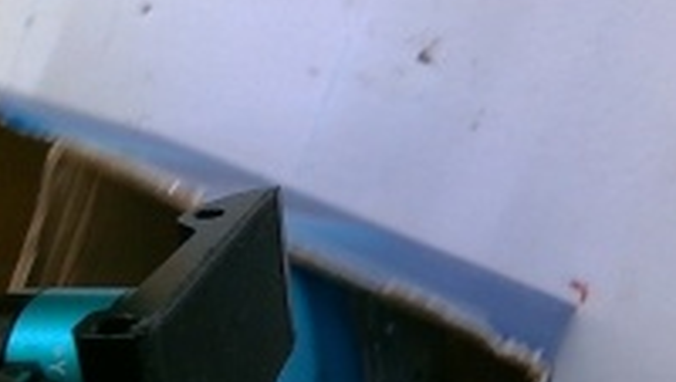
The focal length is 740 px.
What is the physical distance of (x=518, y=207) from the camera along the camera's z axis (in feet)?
1.118

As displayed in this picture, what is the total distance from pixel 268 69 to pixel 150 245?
0.142 m

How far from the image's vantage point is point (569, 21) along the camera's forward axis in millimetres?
339

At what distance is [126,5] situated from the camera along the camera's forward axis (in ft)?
1.388

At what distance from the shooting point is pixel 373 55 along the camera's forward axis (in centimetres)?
37.2

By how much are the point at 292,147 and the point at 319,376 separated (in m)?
0.190

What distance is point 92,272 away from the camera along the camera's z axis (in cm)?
25.4

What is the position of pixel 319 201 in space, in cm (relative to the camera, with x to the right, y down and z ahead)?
(-0.8, 0.5, 37.4)

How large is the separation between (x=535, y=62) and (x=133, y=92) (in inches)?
8.36

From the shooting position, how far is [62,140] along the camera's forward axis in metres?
0.219

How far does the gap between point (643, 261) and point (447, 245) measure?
0.093 m

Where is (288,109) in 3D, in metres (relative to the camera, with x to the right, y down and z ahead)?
(-0.023, -0.041, 0.385)

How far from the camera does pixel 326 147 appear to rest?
1.236 feet

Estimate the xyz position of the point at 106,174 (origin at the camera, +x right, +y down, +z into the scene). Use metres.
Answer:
(-0.069, -0.005, 0.245)

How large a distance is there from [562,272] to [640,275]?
0.118 ft

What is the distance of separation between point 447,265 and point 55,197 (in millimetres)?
165

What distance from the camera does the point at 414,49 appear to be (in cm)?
36.5

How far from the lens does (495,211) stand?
0.345m
